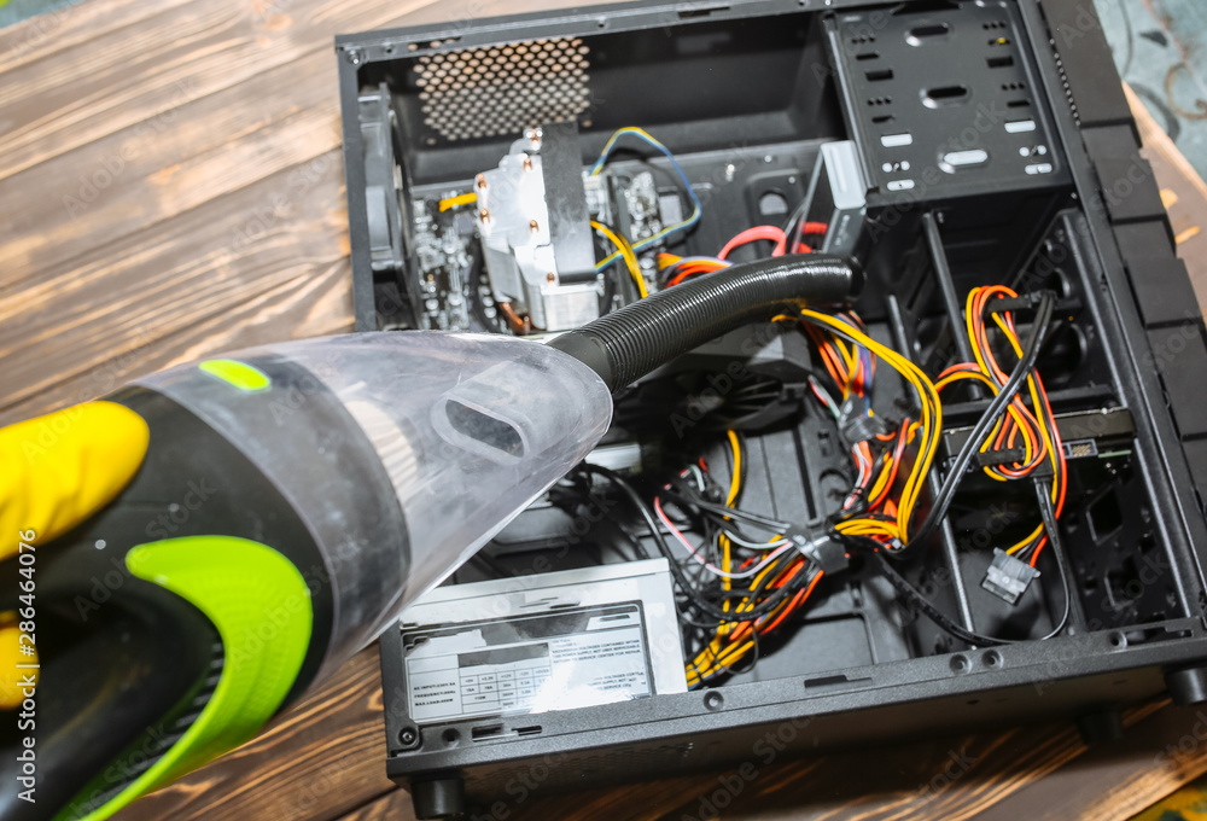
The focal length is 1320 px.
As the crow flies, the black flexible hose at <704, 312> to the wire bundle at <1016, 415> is one hundred seventy-two millimetres.
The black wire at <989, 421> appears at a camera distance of six hundred sixty-nine millimetres.
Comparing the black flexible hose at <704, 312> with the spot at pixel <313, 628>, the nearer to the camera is the spot at pixel <313, 628>.
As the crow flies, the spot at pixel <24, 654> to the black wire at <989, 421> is four hundred fifty-four millimetres.
